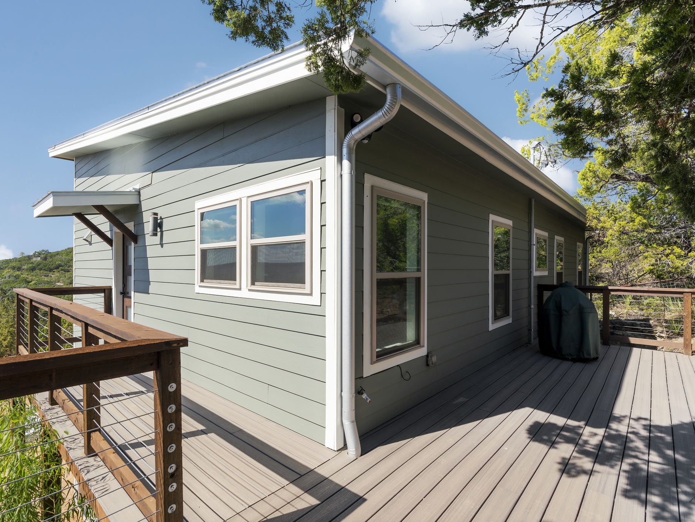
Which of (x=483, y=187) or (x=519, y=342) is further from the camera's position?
(x=519, y=342)

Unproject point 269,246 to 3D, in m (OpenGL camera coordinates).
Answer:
(-0.66, 0.12, -3.00)

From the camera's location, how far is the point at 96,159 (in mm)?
6035

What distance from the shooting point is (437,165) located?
3.80 meters

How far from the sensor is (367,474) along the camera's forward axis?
2.24 metres

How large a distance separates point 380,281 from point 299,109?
1492mm

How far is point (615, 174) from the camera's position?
10.6m

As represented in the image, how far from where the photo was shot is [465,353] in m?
4.26

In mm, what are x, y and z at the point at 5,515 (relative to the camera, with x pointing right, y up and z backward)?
(-2068, -1535, -2089)

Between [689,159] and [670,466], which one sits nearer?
[670,466]

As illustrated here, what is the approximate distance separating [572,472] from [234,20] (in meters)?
3.44

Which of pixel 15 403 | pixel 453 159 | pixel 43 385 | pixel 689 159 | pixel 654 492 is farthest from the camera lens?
pixel 689 159

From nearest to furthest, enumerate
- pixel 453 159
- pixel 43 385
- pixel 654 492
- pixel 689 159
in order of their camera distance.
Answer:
pixel 43 385
pixel 654 492
pixel 453 159
pixel 689 159

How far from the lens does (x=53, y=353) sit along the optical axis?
117 centimetres

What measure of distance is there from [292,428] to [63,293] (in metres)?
3.38

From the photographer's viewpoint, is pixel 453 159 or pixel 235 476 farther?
pixel 453 159

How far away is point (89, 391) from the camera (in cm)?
211

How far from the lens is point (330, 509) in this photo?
75.1 inches

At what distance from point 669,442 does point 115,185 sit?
274 inches

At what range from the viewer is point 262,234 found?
3043 millimetres

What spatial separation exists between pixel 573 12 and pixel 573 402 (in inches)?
131

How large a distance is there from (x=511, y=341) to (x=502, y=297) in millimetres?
711

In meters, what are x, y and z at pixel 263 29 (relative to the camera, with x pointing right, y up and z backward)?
(-0.52, 1.44, -2.22)
